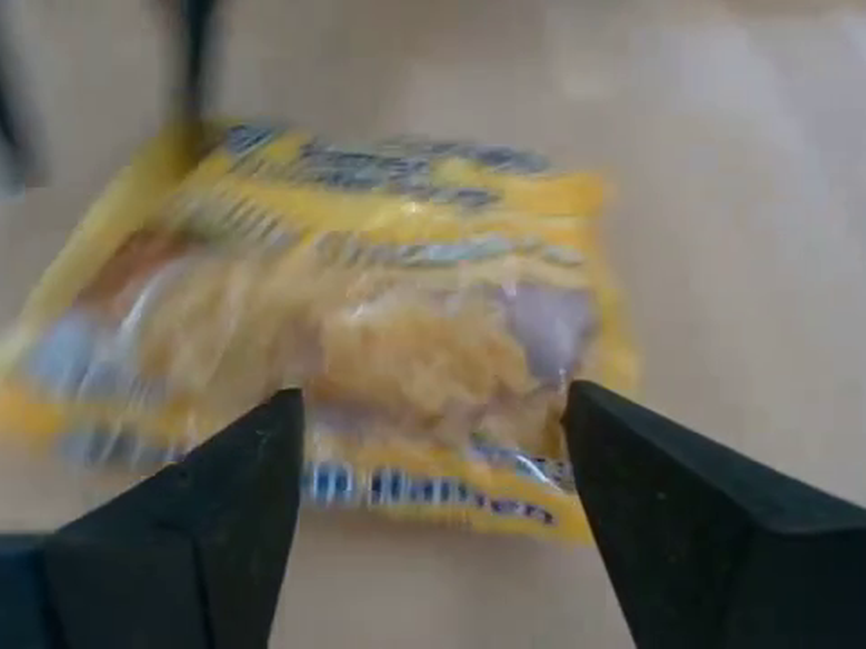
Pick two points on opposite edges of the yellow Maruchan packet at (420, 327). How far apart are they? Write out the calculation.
Actual size ≈ 14.9 cm
Endpoints: (47, 271), (636, 360)
Size in the image = sqrt((636 - 47)^2 + (360 - 271)^2) = 596 px
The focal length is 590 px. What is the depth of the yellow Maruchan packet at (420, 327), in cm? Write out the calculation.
Distance from the camera = focal length * actual size / size in the image = 590 * 14.9 / 596 = 14.8 cm
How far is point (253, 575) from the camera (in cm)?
7.5
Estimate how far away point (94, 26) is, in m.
0.231
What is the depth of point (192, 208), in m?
0.147
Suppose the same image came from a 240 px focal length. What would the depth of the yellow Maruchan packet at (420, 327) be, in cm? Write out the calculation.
Distance from the camera = focal length * actual size / size in the image = 240 * 14.9 / 596 = 6.0 cm
